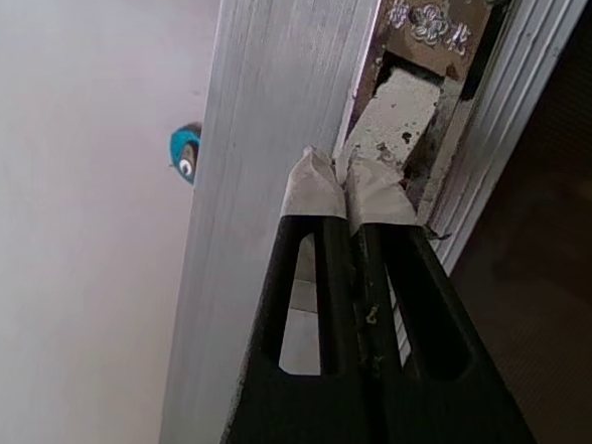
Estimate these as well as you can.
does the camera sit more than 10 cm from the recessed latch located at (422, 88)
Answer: yep
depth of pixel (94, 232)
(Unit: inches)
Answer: It's 26.1 in away.
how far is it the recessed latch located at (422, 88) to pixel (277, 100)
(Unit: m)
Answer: Just about 0.050 m.
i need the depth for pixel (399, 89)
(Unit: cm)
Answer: Roughly 13.8 cm.
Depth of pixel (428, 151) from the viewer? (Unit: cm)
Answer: Pixel (428, 151) sits about 13.9 cm away.
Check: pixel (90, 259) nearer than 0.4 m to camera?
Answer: nope
